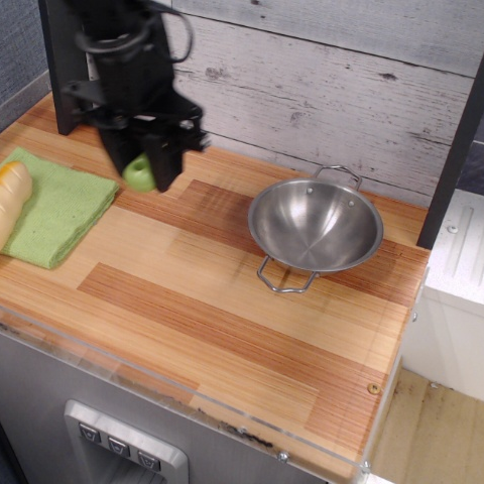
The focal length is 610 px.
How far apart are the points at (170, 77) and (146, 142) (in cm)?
4.7
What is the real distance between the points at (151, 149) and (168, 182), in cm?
3.8
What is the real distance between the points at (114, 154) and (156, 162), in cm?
3.7
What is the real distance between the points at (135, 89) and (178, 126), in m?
0.04
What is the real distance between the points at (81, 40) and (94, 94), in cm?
4.8
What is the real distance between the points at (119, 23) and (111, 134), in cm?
8.3
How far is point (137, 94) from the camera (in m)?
0.38
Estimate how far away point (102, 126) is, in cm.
40.5
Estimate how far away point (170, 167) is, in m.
0.42
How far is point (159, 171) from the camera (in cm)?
40.6
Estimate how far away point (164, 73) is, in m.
0.39
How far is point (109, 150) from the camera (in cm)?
41.9
